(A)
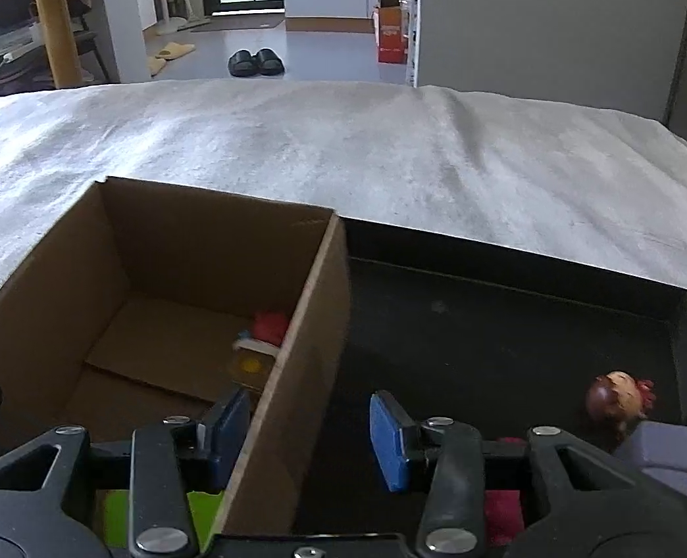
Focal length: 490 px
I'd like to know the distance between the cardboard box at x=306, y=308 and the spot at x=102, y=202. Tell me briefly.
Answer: Best guess: 6.1 inches.
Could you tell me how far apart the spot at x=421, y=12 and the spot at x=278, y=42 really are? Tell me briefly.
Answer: About 49.2 inches.
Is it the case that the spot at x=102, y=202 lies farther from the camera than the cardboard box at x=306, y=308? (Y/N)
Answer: Y
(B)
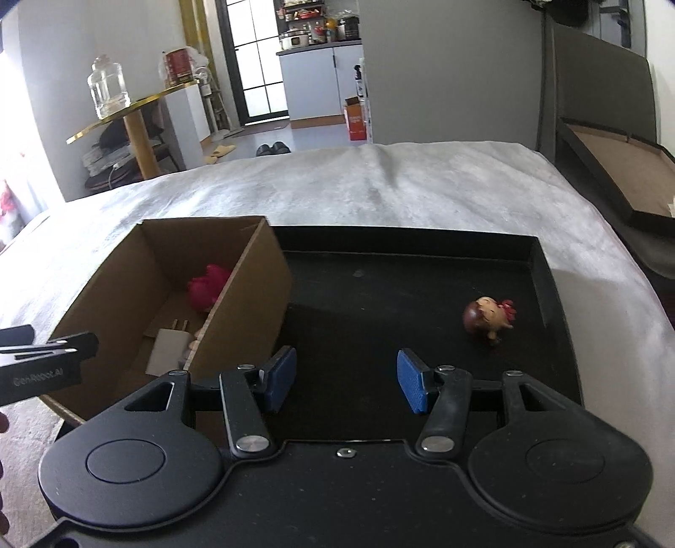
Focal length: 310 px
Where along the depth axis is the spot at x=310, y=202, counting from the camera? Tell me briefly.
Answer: The depth is 18.7 inches.
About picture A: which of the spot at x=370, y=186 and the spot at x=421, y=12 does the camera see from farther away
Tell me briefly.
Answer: The spot at x=421, y=12 is the farther one.
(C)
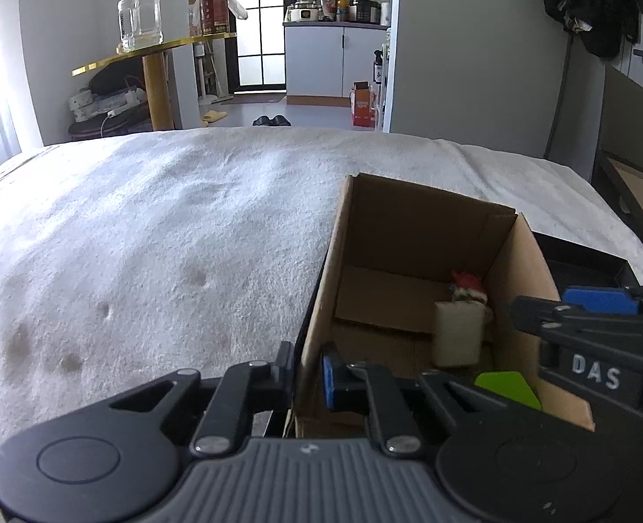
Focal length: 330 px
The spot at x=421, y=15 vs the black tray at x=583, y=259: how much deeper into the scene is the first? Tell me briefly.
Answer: It's 30.8 inches deeper.
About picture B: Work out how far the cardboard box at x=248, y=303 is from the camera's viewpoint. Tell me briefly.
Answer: Approximately 7.8 inches.
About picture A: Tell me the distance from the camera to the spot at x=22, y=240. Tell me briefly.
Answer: 15.0 inches from the camera.
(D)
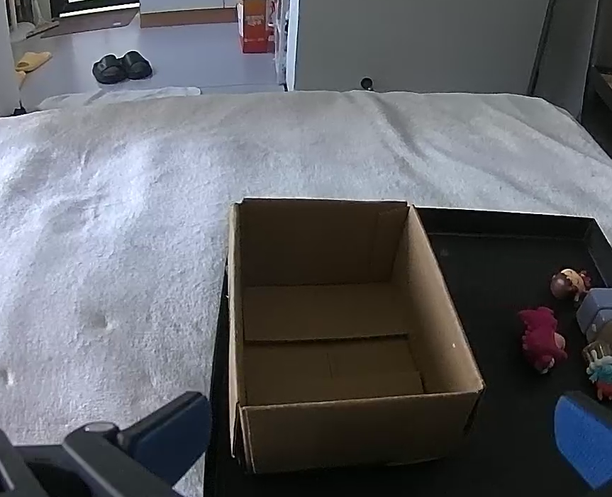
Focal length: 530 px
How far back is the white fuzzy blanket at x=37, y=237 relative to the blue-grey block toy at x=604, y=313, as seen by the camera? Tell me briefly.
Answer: The gap is 5.2 inches.
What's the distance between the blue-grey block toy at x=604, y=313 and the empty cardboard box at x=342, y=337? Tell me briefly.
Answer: That's roughly 9.3 inches.
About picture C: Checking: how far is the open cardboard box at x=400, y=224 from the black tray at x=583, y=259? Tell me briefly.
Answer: Around 10.8 inches, point to point.
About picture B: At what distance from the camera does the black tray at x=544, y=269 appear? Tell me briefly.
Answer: I'd estimate 9.9 inches.
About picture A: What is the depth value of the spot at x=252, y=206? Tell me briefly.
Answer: I'd estimate 9.7 inches.
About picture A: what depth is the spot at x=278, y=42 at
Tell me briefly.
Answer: Estimated at 92.7 inches.
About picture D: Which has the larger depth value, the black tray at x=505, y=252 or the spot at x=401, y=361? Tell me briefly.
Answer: The black tray at x=505, y=252 is farther.
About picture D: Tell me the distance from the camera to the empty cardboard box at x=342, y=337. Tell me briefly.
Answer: The empty cardboard box at x=342, y=337 sits about 16.8 inches away.
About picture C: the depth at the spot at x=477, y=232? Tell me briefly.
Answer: It's about 9.7 inches away.
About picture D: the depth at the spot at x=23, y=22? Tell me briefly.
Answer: Around 107.9 inches.
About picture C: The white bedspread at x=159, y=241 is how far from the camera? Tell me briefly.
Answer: Maybe 13.4 inches.
